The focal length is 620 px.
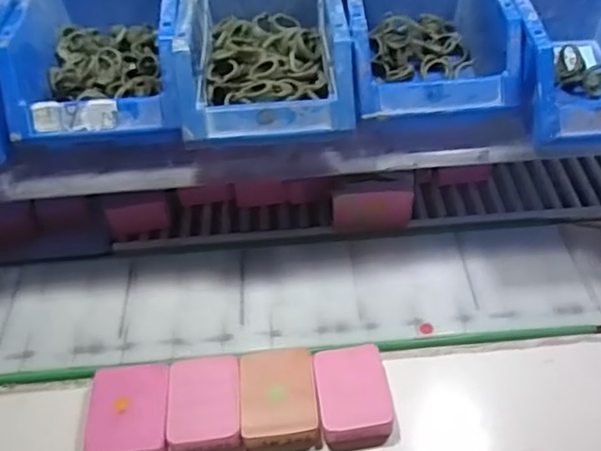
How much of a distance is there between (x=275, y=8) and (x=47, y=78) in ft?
0.65

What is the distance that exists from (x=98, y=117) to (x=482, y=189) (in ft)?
1.16

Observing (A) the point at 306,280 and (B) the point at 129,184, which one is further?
(A) the point at 306,280

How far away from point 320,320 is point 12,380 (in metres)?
0.24

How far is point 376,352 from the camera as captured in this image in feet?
1.50

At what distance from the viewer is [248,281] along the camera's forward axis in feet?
1.73

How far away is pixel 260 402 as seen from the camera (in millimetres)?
433

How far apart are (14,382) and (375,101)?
0.34m

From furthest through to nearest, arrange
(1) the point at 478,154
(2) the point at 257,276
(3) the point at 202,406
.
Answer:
(2) the point at 257,276
(1) the point at 478,154
(3) the point at 202,406

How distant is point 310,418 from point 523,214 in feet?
0.95

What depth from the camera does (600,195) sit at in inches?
23.20

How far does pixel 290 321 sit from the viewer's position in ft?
1.62

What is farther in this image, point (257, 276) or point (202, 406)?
point (257, 276)

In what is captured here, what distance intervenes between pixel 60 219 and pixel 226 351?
222mm

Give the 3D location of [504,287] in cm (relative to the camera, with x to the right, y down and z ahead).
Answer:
(17.2, 5.4, 50.3)

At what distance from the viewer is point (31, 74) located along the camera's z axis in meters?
0.49

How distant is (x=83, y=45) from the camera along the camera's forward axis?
1.784 feet

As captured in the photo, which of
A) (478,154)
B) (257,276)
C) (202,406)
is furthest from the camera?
(257,276)

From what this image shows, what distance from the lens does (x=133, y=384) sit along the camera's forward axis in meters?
0.45

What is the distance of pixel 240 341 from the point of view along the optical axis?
0.48 meters

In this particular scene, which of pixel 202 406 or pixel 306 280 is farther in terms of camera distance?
pixel 306 280

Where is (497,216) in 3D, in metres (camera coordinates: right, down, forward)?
(0.184, -0.006, 0.565)

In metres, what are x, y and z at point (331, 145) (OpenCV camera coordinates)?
(0.026, -0.059, 0.487)
